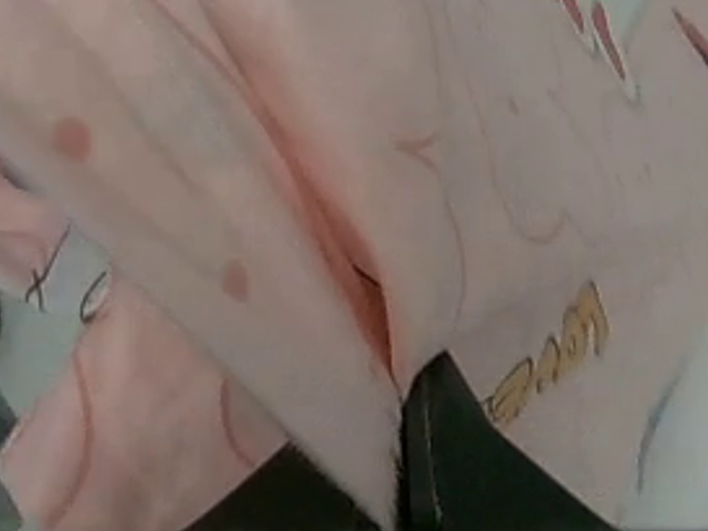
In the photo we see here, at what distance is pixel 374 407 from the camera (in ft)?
0.365

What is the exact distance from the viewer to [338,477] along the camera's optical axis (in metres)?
0.095

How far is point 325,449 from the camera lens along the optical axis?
0.099m

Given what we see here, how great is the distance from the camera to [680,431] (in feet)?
1.595

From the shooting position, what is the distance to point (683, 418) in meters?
0.488

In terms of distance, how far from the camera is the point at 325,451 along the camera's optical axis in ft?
0.324

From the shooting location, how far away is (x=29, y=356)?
653 mm

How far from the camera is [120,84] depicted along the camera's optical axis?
0.327ft

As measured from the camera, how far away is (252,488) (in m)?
0.094

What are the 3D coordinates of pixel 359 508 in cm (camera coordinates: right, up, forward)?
(0.0, -2.1, 8.9)
